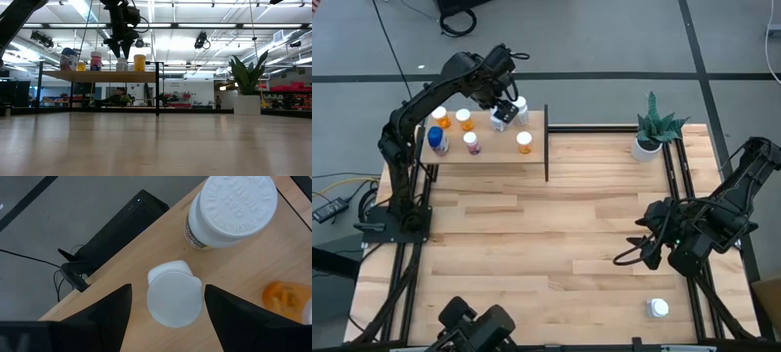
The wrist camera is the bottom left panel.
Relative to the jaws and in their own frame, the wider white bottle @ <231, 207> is 0.03 meters right, 0.06 meters up and 0.00 meters forward.
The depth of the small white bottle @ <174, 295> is 0.10 meters.
